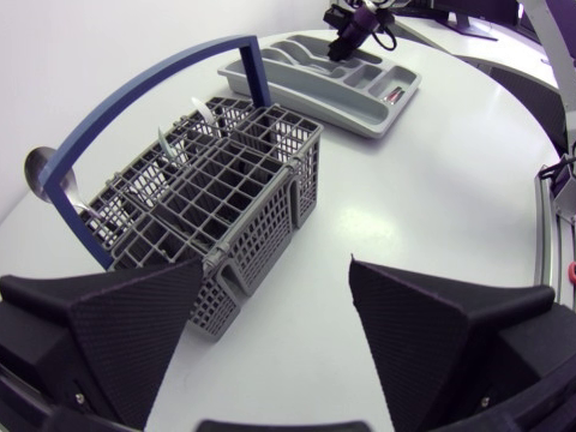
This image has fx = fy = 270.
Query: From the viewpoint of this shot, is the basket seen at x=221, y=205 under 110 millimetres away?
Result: Nope.
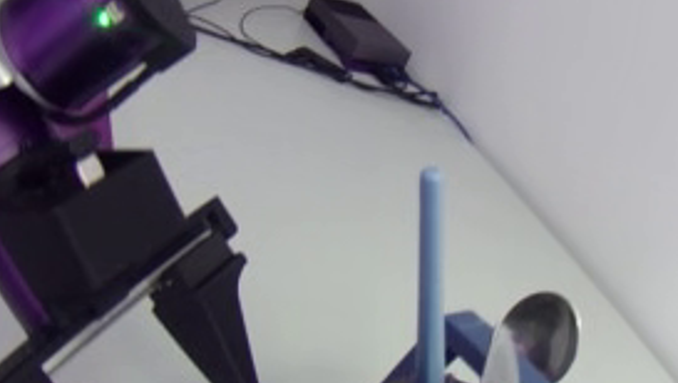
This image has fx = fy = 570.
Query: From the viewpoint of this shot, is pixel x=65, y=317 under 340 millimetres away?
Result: Yep.
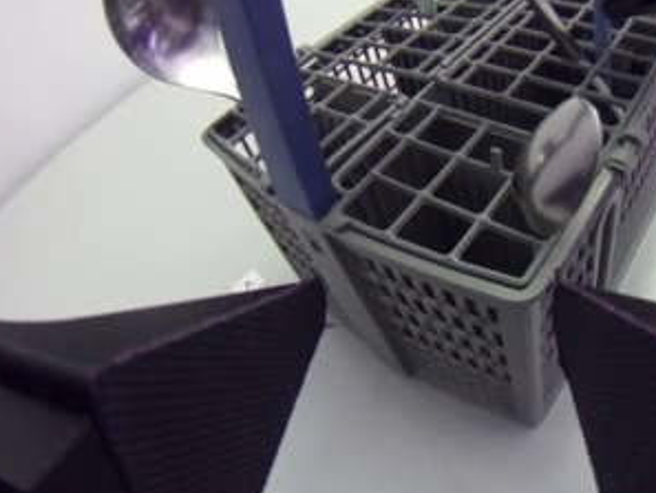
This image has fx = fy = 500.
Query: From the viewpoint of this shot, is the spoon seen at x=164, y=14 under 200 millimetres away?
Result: Yep.
